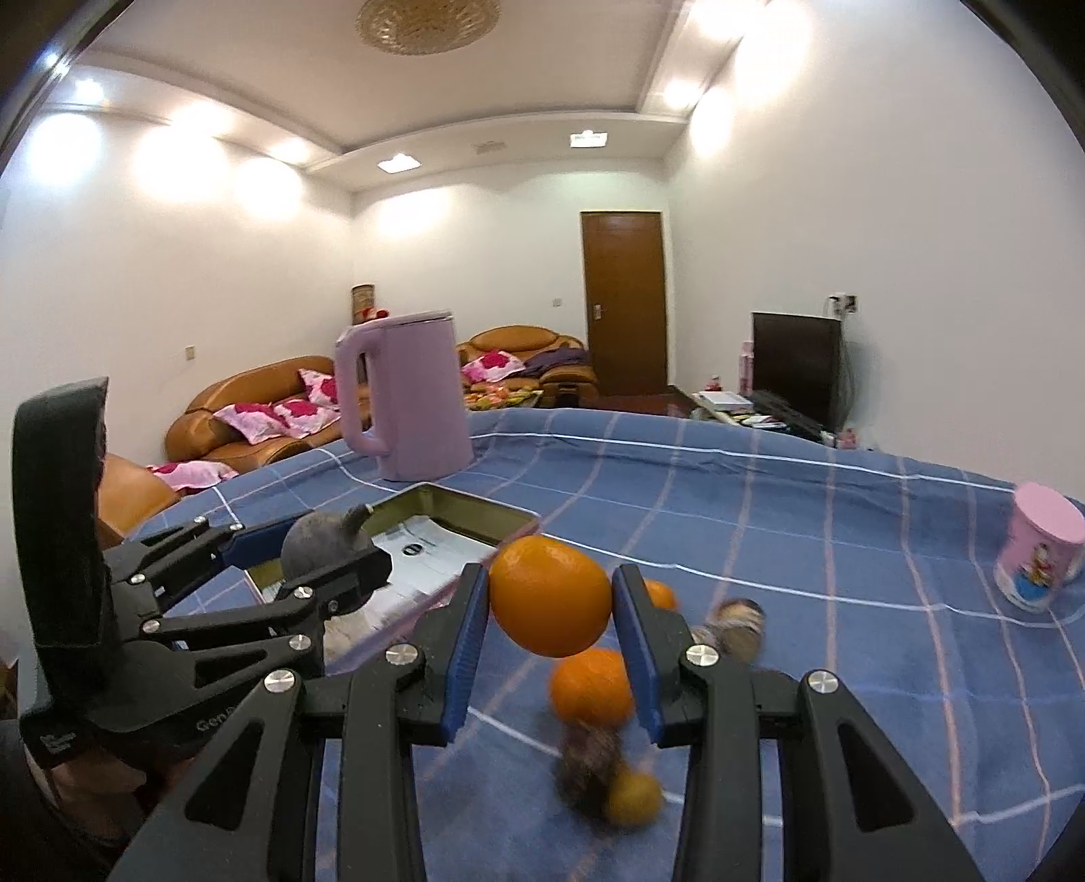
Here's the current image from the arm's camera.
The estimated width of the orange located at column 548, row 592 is 3.6 centimeters.
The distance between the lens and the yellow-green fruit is 12.5 centimeters.
